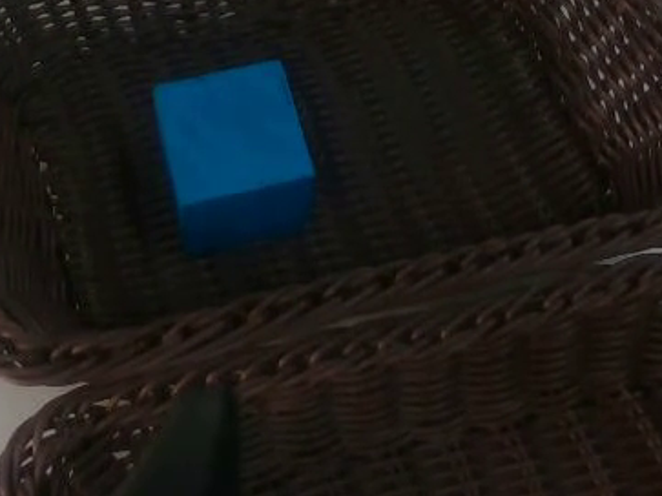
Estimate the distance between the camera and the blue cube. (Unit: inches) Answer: 15.7 inches
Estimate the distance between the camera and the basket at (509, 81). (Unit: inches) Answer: 19.1 inches
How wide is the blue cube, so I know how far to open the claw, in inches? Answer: 1.9 inches
